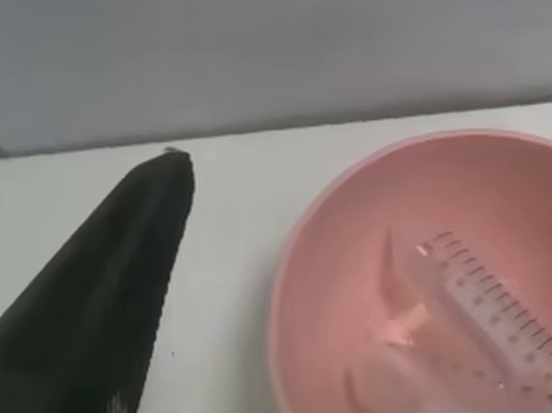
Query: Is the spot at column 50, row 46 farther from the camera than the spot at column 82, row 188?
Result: no
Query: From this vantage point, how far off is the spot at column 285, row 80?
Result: Roughly 299 mm from the viewpoint.
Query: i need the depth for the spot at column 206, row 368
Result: 285 mm or so.
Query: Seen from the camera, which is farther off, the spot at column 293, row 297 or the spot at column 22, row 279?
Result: The farther one is the spot at column 22, row 279.
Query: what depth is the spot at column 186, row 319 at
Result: The spot at column 186, row 319 sits about 295 mm away.
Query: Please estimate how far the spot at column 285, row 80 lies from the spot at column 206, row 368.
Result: Around 134 mm, point to point.
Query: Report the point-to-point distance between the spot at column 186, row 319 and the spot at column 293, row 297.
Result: roughly 84 mm
